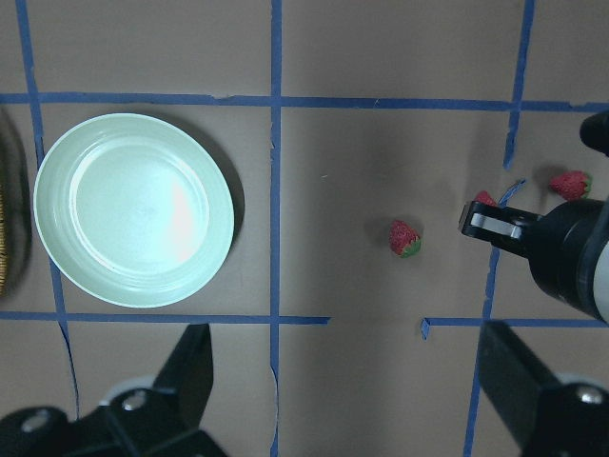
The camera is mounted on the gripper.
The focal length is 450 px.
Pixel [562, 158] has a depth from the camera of 0.451 m.
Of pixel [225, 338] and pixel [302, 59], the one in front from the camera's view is pixel [302, 59].
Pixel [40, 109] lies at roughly 0.432 m from the camera.
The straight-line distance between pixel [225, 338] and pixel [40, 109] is 0.300 m.
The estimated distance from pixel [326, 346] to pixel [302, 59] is 0.306 m.
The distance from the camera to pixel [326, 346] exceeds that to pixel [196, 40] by 0.088 m.
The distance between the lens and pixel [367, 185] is 0.455 m.
